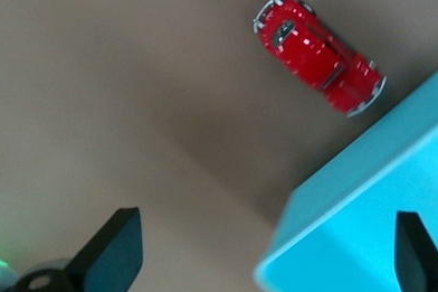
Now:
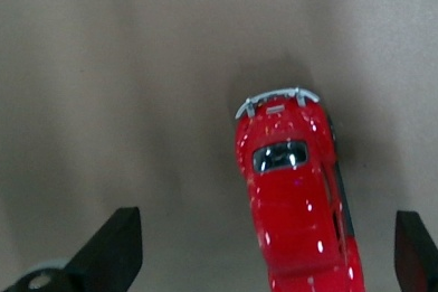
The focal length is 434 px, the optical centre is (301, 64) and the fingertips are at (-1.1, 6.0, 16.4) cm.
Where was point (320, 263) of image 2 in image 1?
[339, 71]
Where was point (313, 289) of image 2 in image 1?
[347, 87]
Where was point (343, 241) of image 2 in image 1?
[343, 54]
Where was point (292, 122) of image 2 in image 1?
[281, 15]
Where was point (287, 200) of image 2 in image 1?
[301, 53]
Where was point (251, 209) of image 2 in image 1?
[286, 66]
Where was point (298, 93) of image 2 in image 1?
out of view
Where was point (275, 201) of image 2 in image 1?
[295, 57]
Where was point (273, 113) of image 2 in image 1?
[270, 17]
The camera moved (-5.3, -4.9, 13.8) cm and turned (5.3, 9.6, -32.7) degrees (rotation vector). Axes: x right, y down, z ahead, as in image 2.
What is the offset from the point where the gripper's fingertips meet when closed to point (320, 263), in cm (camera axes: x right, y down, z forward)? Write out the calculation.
Match in image 1: (339, 71)
Lens distortion: small
Without the rotation = (339, 71) rotated by (-5.3, -9.6, 32.7) degrees = (249, 109)
Disparity in y = 109 - 263 = -154 px
Pixels from centre = 109 - 64 = 45 px
Depth = (focal length * move down - pixels from centre * move ahead) / disparity = (434 * (-4.9) - 45 * 13.8) / (-154) = (-2126.6 - 621) / (-154) = -2747.6 / (-154) = 17.8 cm
Right of the camera = (x - centre x) * depth / focal length = (320 - 301) * 17.8 / 434 = 0.8 cm
Down from the camera = (y - centre y) * depth / focal length = (263 - 64) * 17.8 / 434 = 8.2 cm
From the fingertips = (right, down, depth) - fingertips = (0.8, 8.2, 17.8) - (-1.1, 6.0, 16.4) = (1.9, 2.2, 1.4) cm
Would the fingertips close on that exact spot? no
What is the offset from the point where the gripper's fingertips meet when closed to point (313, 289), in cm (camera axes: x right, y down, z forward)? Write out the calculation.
Match in image 1: (347, 87)
Lens distortion: small
Without the rotation = (347, 87) rotated by (-5.3, -9.6, 32.7) degrees = (247, 127)
Disparity in y = 127 - 289 = -162 px
Pixels from centre = 127 - 64 = 63 px
Depth = (focal length * move down - pixels from centre * move ahead) / disparity = (434 * (-4.9) - 63 * 13.8) / (-162) = (-2126.6 - 869.4) / (-162) = -2996 / (-162) = 18.5 cm
Right of the camera = (x - centre x) * depth / focal length = (313 - 301) * 18.5 / 434 = 0.5 cm
Down from the camera = (y - centre y) * depth / focal length = (289 - 64) * 18.5 / 434 = 9.6 cm
From the fingertips = (right, down, depth) - fingertips = (0.5, 9.6, 18.5) - (-1.1, 6.0, 16.4) = (1.6, 3.6, 2.1) cm
Would the fingertips close on that exact spot? no
